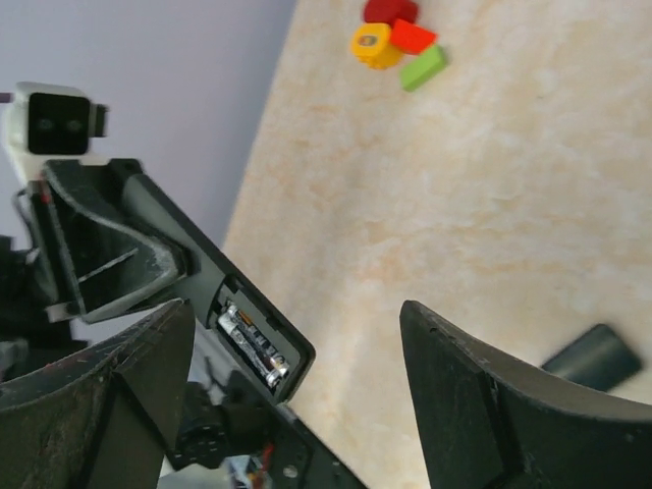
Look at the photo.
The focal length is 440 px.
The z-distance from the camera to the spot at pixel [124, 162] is 285 millimetres.
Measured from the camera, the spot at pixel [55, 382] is 75 millimetres away.
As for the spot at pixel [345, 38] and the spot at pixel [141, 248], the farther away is the spot at pixel [345, 38].
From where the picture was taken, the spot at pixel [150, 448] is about 104 millimetres away.
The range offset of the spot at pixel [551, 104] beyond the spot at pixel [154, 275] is 153 millimetres.
